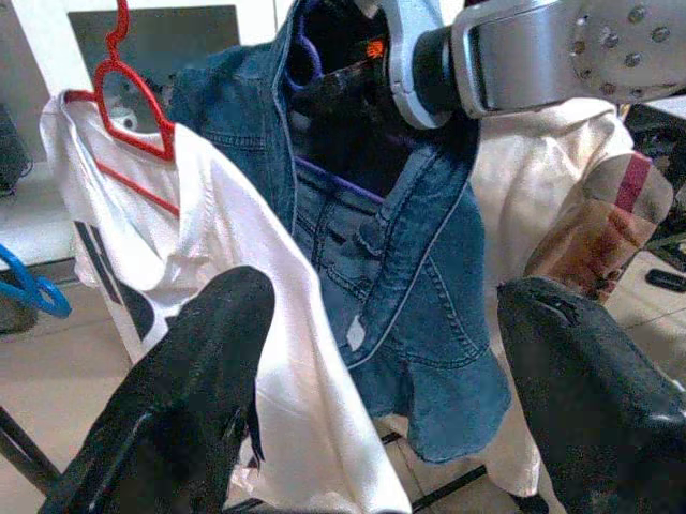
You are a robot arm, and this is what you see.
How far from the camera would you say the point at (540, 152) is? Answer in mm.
400 millimeters.
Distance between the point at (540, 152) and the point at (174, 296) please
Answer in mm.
352 millimeters.
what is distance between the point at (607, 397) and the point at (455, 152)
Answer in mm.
227 millimeters.
